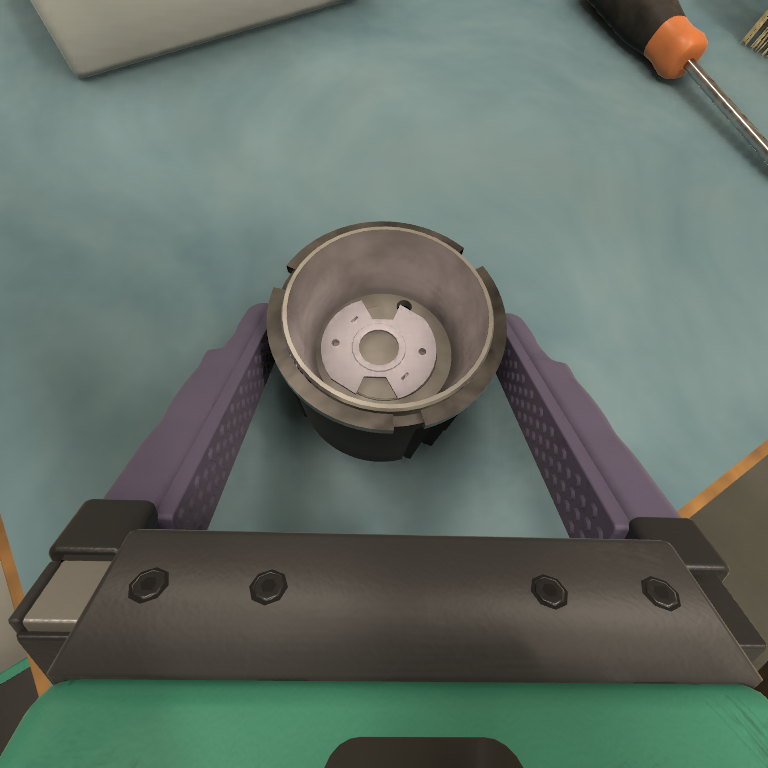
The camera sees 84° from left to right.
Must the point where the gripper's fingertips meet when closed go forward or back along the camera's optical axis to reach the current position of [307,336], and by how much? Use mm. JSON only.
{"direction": "back", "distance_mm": 21}

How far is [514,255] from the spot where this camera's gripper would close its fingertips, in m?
0.09

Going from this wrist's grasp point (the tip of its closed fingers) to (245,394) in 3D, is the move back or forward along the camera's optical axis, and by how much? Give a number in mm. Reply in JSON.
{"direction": "back", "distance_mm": 47}

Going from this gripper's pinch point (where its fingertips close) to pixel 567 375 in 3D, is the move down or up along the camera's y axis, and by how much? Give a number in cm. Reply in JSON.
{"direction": "down", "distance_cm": 1.9}

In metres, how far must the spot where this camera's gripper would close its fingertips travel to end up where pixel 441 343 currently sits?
0.02

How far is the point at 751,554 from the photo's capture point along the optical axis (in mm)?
899

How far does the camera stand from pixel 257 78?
0.25m

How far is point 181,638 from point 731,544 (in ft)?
3.89

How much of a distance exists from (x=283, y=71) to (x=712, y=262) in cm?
26.2

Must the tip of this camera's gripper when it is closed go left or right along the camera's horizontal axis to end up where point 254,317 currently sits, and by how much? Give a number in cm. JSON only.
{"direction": "left", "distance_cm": 4.6}

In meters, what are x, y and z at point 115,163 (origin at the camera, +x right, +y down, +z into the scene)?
(-0.139, -0.114, 0.222)

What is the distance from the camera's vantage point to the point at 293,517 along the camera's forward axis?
0.523ft

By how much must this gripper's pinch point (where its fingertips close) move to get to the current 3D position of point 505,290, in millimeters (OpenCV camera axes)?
(57, -23, 37)

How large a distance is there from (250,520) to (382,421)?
0.246ft

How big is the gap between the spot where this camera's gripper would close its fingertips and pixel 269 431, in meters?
0.06

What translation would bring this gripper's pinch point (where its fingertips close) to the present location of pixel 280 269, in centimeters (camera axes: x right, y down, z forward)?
(-5.0, -3.2, 3.5)

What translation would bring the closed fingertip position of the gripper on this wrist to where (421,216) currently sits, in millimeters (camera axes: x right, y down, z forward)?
(18, -64, 52)

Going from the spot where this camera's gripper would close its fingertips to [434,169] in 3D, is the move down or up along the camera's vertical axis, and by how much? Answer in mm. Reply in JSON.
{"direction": "up", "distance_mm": 94}

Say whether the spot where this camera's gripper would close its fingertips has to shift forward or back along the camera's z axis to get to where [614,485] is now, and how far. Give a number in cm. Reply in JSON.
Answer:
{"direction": "back", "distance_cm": 7.9}

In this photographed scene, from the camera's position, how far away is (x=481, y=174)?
0.23 meters
